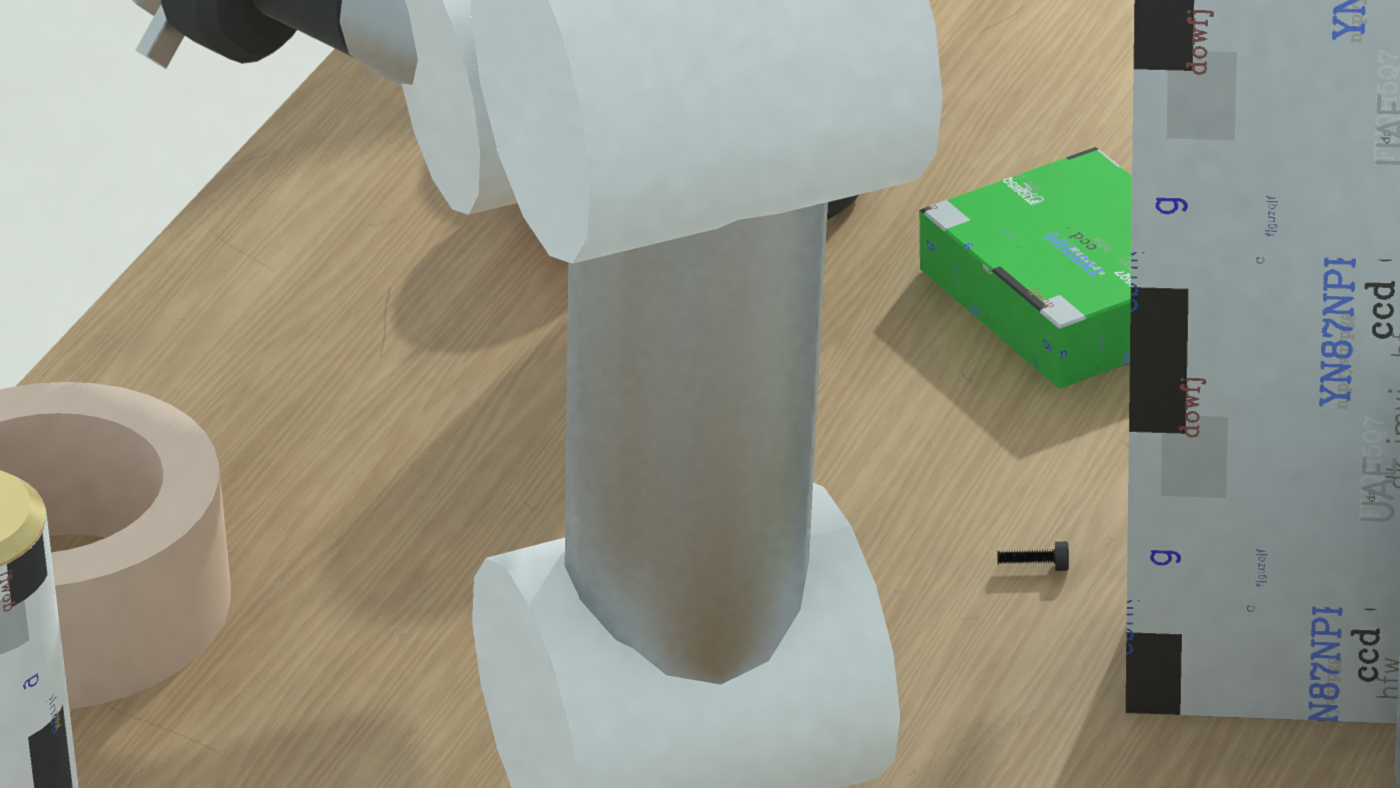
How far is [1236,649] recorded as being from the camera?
178.6cm

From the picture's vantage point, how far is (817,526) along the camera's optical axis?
5.068 ft

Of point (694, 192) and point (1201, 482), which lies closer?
point (694, 192)

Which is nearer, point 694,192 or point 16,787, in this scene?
point 694,192

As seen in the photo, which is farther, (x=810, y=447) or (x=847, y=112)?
(x=810, y=447)

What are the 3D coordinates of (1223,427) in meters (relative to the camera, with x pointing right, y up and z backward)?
(0.155, -0.010, -1.739)

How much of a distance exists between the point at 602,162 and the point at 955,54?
0.77 m

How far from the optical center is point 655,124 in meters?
1.37

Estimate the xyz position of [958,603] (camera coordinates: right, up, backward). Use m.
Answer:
(0.082, -0.066, -1.854)

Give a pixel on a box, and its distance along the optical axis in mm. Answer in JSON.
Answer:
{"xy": [1042, 262], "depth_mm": 1966}

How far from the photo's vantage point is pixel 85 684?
181.9 centimetres

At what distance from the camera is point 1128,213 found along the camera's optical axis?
198.9 cm

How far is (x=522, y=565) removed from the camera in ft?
5.03

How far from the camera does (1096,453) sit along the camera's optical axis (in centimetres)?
191.9

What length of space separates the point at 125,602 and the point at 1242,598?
1.127ft

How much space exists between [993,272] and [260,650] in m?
0.29

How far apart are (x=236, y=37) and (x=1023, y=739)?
357mm

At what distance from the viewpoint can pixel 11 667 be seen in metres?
1.69
